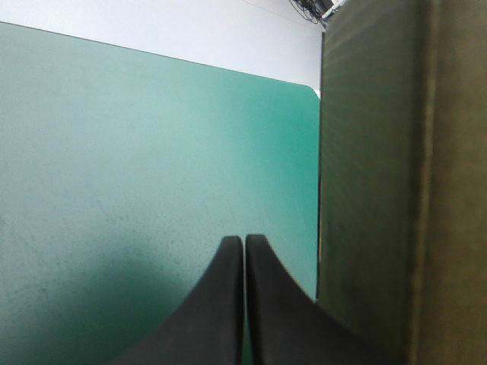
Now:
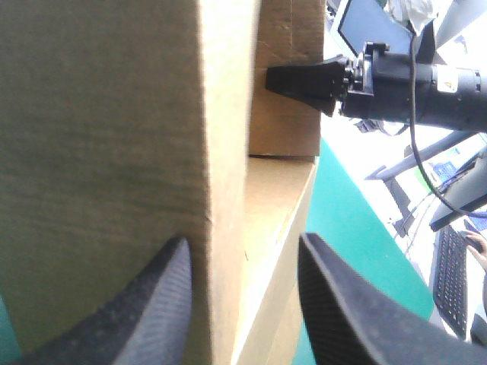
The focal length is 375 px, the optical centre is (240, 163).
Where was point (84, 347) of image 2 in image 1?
on the gripper
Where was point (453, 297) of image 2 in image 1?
out of view
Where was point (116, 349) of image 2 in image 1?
on the gripper
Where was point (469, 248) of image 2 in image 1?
out of view
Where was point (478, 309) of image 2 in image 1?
out of view
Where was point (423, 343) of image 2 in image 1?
on the gripper
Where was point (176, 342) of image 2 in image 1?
on the gripper
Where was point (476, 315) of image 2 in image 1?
out of view
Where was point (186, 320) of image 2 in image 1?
on the gripper
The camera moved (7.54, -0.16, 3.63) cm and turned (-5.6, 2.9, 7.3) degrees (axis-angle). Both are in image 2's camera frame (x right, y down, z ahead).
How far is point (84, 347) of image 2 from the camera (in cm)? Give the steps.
Match in image 1: it moves with the camera, so can't triangulate
Depth: about 6.4 cm
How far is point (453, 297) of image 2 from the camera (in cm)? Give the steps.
Match in image 1: out of view, so can't triangulate
Depth: about 86.0 cm
